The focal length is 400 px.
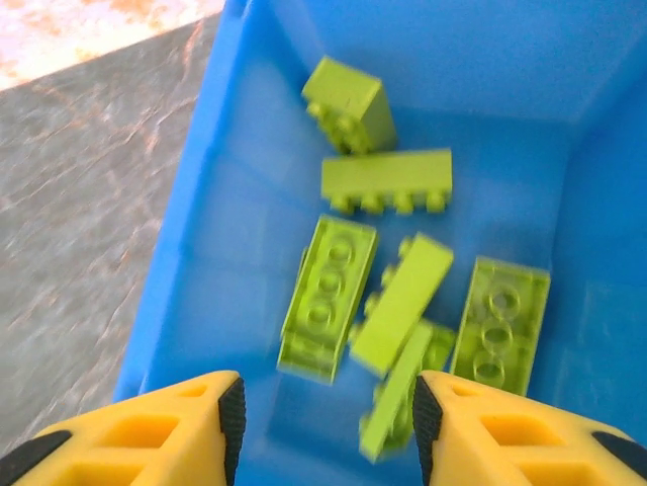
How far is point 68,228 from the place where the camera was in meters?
0.288

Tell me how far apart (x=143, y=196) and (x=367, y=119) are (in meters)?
0.178

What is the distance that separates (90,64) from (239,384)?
32.7 cm

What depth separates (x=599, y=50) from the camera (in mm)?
150

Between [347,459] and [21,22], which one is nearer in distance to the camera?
[347,459]

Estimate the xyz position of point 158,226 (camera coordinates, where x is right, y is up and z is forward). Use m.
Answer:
(-0.115, 0.009, 0.266)

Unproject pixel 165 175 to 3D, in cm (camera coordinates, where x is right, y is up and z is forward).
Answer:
(-11.2, 4.4, 27.2)

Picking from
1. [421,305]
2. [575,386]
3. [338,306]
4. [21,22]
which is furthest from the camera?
[21,22]

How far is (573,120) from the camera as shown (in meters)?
0.197

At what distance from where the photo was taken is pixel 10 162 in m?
0.316

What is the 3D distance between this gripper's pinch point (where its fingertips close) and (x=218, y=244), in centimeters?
7.4

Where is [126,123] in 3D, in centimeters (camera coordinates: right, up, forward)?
(-14.8, 8.6, 28.9)

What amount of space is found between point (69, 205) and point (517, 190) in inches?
11.95

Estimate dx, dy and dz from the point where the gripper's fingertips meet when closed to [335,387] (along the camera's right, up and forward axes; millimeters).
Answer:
(4, -45, 120)

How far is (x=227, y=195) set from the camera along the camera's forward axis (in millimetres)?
146

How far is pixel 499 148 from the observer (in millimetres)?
211

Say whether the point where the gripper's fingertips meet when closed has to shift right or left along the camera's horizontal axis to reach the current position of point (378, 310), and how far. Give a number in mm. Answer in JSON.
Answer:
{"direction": "right", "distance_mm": 23}

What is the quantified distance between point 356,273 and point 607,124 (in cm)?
12.6

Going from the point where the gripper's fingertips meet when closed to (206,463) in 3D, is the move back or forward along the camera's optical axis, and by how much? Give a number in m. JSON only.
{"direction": "back", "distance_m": 0.026}

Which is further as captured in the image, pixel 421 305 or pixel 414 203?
pixel 414 203

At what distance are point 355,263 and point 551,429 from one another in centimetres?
14.1

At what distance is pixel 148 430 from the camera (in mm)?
71

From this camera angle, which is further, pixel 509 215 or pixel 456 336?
pixel 509 215

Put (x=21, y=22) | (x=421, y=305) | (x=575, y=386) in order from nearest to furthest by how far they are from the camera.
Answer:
1. (x=575, y=386)
2. (x=421, y=305)
3. (x=21, y=22)

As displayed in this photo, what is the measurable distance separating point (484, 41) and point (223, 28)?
0.337 ft

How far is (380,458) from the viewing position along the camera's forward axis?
0.201m

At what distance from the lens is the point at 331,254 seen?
7.97 inches
